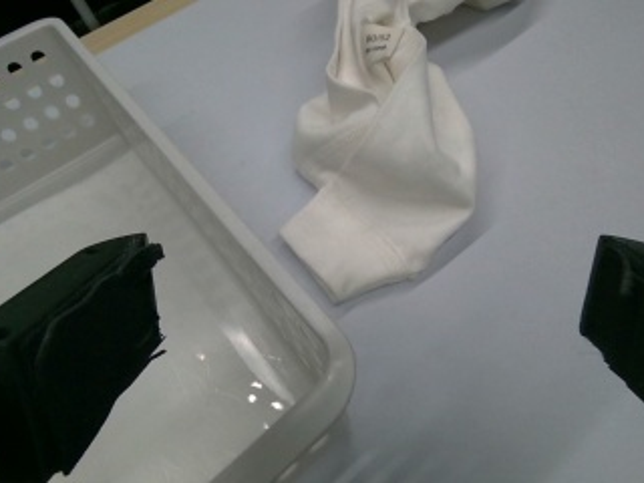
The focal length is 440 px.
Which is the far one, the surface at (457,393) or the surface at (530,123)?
the surface at (530,123)
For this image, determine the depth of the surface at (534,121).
10.0 in
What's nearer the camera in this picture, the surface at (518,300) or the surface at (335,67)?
the surface at (518,300)
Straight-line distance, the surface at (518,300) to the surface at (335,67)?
5.9 in
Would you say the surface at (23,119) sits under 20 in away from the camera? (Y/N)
Y
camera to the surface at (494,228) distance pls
8.7 in
